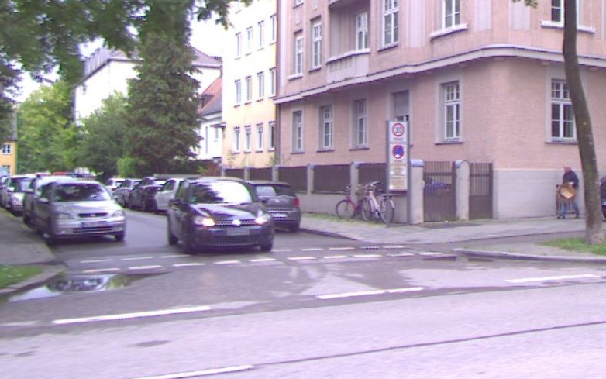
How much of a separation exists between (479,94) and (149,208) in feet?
48.2

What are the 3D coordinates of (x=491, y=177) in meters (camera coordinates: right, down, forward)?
(5.78, -0.36, 22.84)

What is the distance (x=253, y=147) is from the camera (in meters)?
43.7

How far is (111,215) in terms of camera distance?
62.1ft

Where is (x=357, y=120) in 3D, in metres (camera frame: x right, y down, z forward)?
(2.37, -2.83, 32.40)

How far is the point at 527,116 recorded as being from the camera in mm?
23295

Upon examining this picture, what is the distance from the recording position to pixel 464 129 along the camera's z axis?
24287 millimetres

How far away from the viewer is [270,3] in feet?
134

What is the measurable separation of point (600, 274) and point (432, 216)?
11.1 meters

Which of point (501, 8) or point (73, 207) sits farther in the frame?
point (501, 8)

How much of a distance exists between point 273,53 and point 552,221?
2338 centimetres

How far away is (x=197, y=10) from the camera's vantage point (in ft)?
58.6

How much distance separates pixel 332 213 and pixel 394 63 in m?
5.98

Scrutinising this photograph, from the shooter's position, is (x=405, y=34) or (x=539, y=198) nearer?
(x=539, y=198)

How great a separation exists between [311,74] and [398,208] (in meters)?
13.6

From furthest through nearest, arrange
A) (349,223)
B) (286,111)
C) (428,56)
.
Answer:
(286,111)
(428,56)
(349,223)

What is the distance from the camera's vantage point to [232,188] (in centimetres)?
1734

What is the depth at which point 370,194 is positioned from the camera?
23261 mm

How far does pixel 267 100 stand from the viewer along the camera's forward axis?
41474mm

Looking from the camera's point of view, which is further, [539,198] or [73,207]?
[539,198]

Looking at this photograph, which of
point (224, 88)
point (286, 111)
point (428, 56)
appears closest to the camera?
point (428, 56)

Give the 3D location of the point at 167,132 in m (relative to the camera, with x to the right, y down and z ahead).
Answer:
(-8.66, -3.63, 51.77)

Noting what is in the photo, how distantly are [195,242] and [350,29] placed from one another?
18886 millimetres
